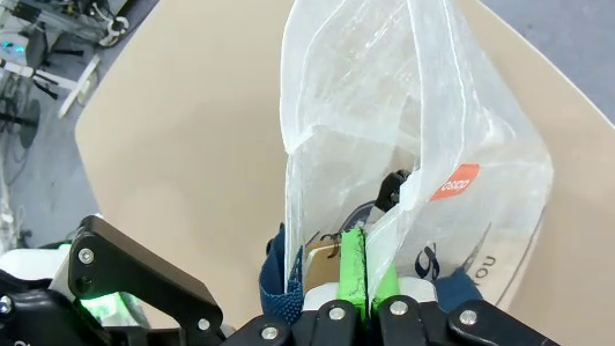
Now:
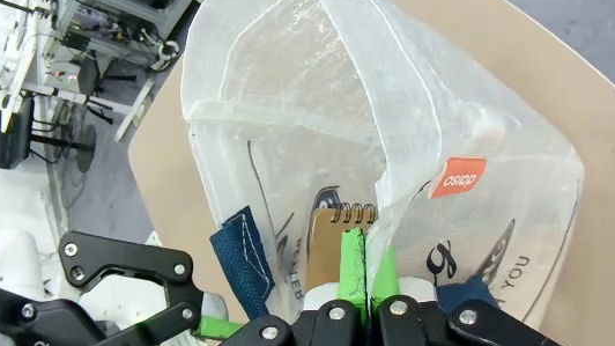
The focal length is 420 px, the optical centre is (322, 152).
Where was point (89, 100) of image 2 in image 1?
[36, 73]
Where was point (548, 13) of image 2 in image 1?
[506, 15]
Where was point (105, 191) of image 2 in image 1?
[47, 168]
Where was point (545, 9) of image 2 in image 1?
[502, 11]
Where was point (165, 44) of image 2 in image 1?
[115, 20]
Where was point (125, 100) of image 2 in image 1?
[71, 75]
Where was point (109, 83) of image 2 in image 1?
[56, 57]
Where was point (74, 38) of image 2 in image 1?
[25, 9]
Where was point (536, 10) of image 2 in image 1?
[494, 12]
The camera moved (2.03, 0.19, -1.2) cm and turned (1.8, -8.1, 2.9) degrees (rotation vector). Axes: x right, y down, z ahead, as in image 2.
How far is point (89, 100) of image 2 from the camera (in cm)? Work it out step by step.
Same point in image 1: (36, 73)
Lens distortion: too large to triangulate
Estimated depth: about 239.0 cm
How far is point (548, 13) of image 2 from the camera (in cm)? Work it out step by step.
Same point in image 1: (506, 15)
Lens distortion: too large to triangulate
Estimated depth: about 117.1 cm
